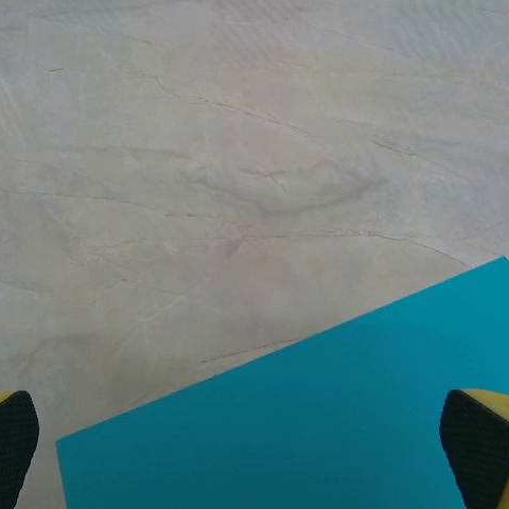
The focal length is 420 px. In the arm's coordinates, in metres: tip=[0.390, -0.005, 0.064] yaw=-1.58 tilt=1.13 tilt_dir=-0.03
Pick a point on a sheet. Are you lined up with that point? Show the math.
Sheet: pixel (346, 414)
Going straight down, the gripper lands at: (231, 463)
Offset right in the image ≈ 0.039 m
Offset up in the image ≈ 0.014 m
Image right, in the arm's axes = (cos(yaw), sin(yaw)) = (cos(-1.58), sin(-1.58)) = (-0.009, -1.000)
Image up, in the arm's axes = (-sin(yaw), cos(yaw)) = (1.000, -0.009)
Move = offset right · image right + offset up · image up = 0.039 · (-0.009, -1.000) + 0.014 · (1.000, -0.009) = (0.014, -0.039) m
Target = tip + move = (0.390, -0.005) + (0.014, -0.039) = (0.404, -0.044) m
Length of the move = √(0.014² + (-0.039)²) = 0.041 m
Lined up (within 0.02 m)? 0.041 ≥ 0.02, so no
